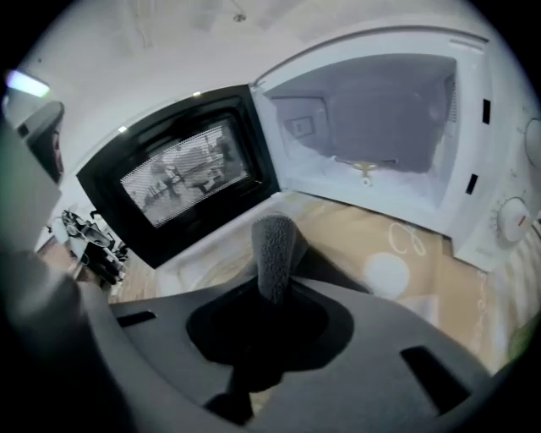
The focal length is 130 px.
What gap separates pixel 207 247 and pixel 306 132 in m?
0.388

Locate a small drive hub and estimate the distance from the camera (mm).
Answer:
(365, 172), 227 mm

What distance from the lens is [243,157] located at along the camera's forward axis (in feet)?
0.806

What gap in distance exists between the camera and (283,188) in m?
0.309

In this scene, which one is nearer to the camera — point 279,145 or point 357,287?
point 357,287

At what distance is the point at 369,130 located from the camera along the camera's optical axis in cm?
25.6

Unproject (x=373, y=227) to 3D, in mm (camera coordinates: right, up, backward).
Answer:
(158, -22, -168)

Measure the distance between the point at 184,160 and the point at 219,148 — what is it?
0.067 metres

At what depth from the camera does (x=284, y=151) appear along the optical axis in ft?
0.877

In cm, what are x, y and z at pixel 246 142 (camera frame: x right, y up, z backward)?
(-5.0, 13.9, -23.2)

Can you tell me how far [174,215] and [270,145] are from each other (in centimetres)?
23.7

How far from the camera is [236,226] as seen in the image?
0.263m

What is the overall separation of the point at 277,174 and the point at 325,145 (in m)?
0.215

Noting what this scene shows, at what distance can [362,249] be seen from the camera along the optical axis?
15.0 centimetres

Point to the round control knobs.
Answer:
[511,220]

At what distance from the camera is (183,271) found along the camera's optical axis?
0.200 meters

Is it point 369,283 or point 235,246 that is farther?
point 235,246

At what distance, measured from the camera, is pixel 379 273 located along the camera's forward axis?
0.387 ft
